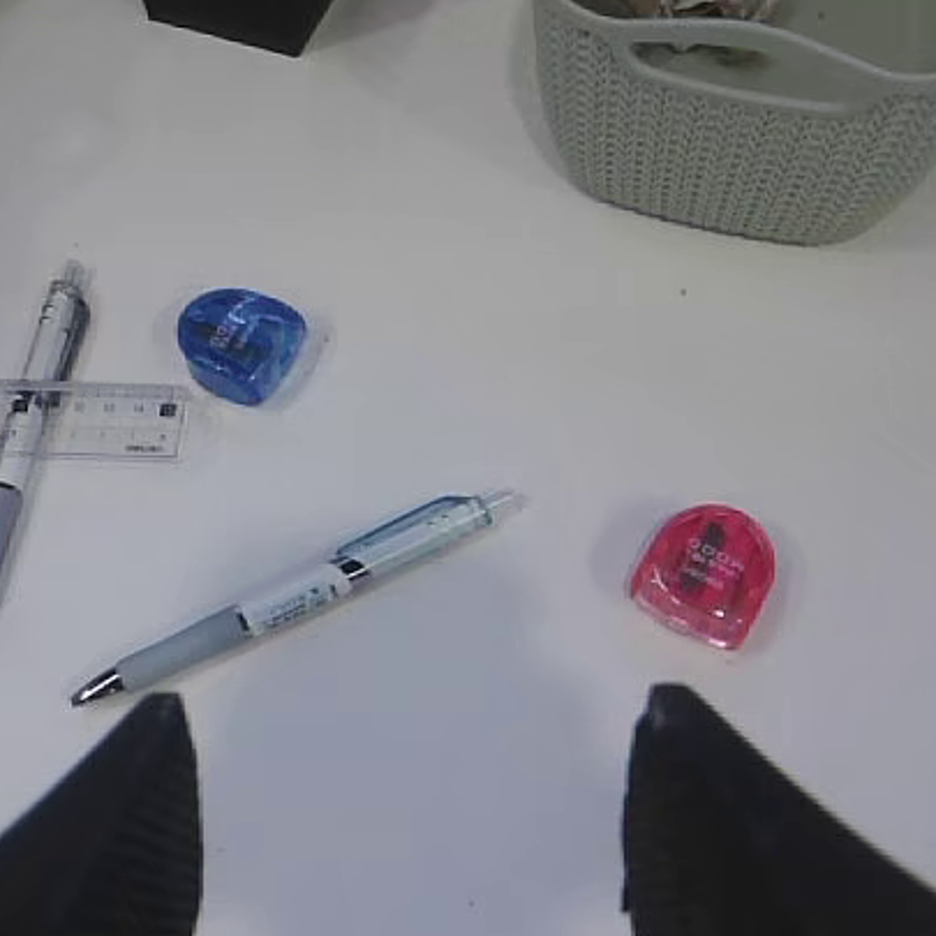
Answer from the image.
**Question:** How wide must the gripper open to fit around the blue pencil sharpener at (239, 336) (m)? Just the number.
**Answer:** 0.041

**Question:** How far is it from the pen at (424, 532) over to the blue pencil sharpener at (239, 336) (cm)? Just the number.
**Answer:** 9.5

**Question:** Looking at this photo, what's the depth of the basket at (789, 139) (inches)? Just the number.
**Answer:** 13.9

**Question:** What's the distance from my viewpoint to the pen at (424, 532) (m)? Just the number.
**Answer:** 0.355

